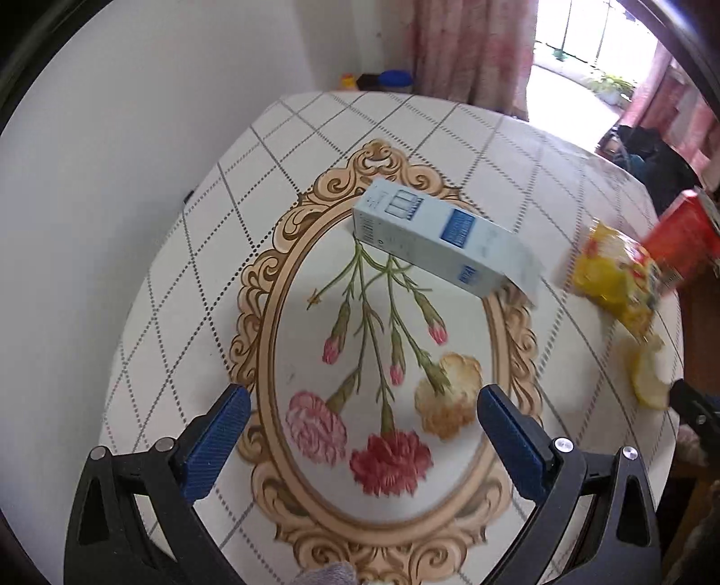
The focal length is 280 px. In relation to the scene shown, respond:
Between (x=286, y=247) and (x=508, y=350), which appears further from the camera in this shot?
(x=286, y=247)

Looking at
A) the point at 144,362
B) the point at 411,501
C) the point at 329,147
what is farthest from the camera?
the point at 329,147

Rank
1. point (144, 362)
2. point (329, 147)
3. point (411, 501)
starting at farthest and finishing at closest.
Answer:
point (329, 147) → point (144, 362) → point (411, 501)

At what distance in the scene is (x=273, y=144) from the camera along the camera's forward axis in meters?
0.275

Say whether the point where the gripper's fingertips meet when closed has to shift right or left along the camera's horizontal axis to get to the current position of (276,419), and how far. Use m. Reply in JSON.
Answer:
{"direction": "left", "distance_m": 0.057}

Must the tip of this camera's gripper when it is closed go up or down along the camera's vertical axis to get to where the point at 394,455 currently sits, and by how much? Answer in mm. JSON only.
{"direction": "down", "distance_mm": 58}

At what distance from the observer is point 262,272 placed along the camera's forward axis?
21.1 centimetres

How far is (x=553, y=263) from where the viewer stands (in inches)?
7.06

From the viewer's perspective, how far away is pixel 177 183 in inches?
15.47

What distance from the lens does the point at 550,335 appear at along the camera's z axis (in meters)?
0.162

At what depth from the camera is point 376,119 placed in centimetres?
26.4

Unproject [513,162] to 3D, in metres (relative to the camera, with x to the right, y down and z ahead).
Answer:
(0.150, -0.141, 0.220)

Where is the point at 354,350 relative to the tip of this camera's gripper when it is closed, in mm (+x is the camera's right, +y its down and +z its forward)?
(-5, -5, 50)

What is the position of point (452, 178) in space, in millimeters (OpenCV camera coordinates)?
(80, -112, 219)

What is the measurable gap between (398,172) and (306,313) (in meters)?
0.150

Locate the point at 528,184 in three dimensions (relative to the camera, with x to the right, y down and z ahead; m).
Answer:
(0.156, -0.113, 0.208)

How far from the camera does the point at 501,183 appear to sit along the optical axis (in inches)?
8.32

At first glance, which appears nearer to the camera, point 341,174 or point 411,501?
point 411,501

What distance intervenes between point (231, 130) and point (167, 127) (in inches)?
6.68

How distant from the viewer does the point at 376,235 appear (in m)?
0.189

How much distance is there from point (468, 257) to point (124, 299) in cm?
51.0

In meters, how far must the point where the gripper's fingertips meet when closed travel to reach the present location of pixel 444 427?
0.070

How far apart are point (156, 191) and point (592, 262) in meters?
0.585

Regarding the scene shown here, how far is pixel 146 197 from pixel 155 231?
0.067m

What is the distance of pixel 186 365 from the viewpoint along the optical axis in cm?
19.7

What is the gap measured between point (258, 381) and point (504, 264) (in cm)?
17.9
